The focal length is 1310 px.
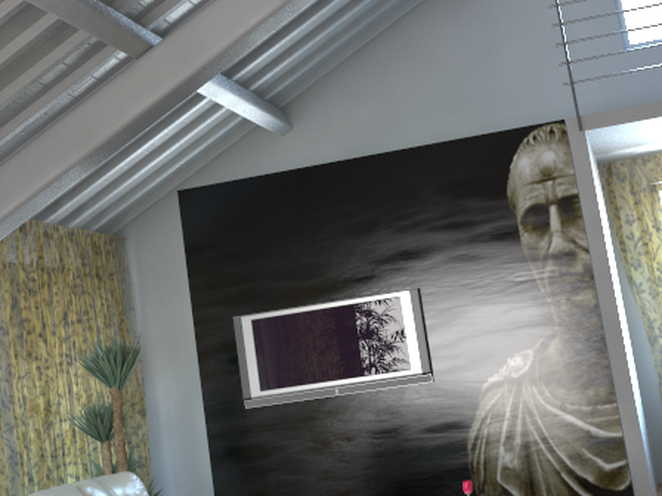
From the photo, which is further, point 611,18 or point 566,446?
point 611,18

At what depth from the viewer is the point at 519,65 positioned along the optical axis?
10.7 metres

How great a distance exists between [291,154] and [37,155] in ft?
11.1

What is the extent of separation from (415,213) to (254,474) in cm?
213

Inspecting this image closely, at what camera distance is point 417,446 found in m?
9.02

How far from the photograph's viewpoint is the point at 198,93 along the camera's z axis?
989cm

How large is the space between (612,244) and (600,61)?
148 cm

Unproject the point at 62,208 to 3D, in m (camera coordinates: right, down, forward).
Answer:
(-2.08, -0.30, 10.14)

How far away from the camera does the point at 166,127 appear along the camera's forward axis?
9.94 m

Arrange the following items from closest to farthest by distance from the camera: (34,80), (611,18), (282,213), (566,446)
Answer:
(34,80), (566,446), (282,213), (611,18)

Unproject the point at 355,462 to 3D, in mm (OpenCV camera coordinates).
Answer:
(164, 1453, 9110)

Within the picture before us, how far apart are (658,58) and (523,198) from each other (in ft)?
7.55

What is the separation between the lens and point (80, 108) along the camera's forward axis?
805cm

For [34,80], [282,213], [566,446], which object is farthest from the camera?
[282,213]

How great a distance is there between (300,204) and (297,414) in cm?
146

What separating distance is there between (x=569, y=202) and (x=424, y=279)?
1114 millimetres

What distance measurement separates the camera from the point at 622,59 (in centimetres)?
1050

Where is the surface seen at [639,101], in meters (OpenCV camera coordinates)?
(2.46, -1.18, 10.45)

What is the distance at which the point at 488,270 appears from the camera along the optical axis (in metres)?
8.97

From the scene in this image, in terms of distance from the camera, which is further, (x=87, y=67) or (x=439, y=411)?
(x=439, y=411)

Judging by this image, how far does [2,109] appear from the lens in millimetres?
8159

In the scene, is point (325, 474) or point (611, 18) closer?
point (325, 474)

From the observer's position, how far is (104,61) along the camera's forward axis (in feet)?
27.1
